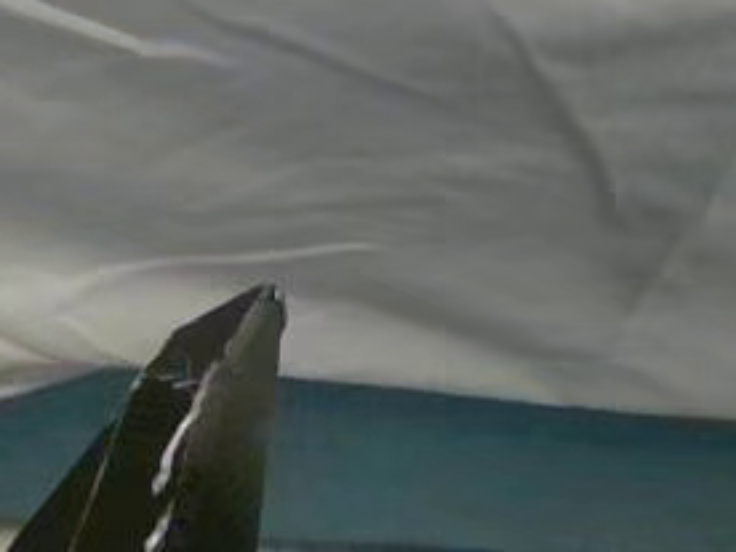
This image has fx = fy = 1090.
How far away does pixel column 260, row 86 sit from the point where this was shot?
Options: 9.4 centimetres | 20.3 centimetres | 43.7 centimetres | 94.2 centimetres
20.3 centimetres
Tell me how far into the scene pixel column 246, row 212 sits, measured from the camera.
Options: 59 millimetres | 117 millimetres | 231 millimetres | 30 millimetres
231 millimetres
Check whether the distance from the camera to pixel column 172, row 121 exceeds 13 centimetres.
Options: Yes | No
Yes
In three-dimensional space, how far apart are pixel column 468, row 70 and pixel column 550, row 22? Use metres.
0.019 metres
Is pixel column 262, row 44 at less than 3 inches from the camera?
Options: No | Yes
No
